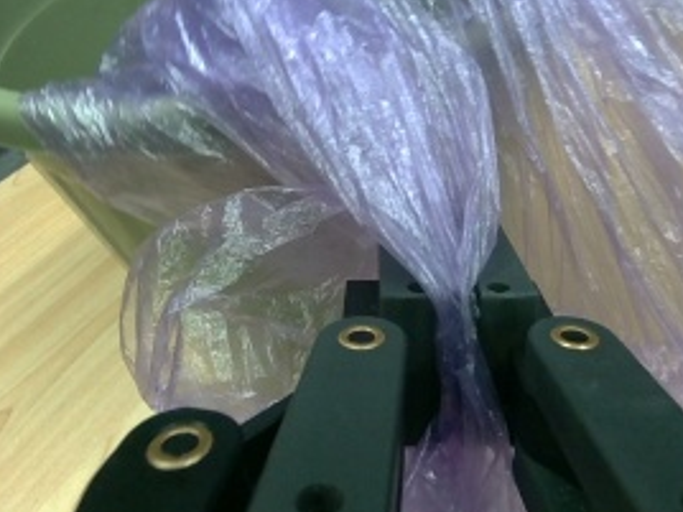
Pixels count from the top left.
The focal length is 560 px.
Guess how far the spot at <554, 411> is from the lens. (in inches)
Its depth is about 3 in.
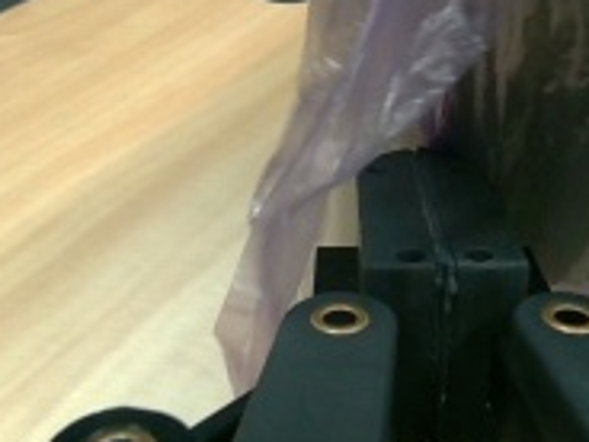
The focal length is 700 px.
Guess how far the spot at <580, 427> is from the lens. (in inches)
Its depth is about 2 in.
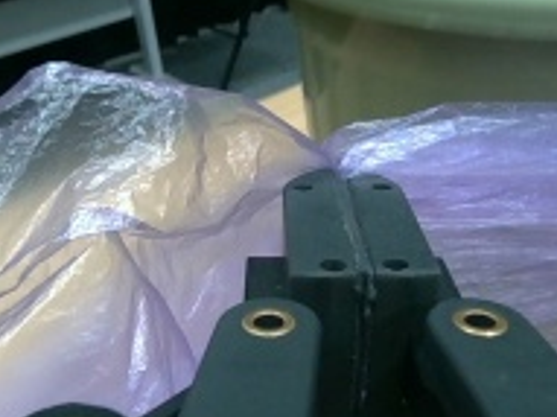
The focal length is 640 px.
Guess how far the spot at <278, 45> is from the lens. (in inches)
Its depth is about 96 in.
